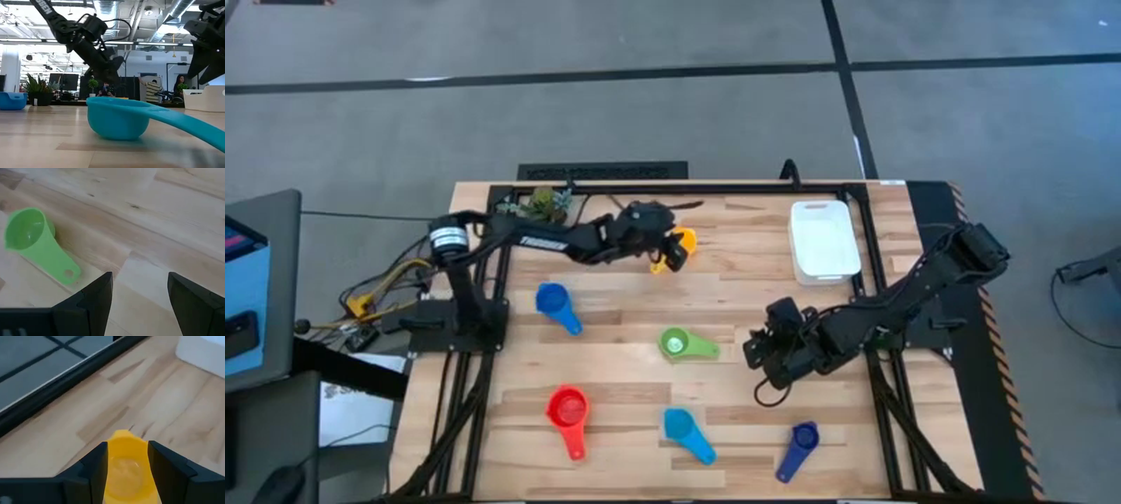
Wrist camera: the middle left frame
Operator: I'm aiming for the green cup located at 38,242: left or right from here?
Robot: Hmm, left.
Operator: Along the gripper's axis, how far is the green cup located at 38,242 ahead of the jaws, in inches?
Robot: Roughly 3.6 inches.
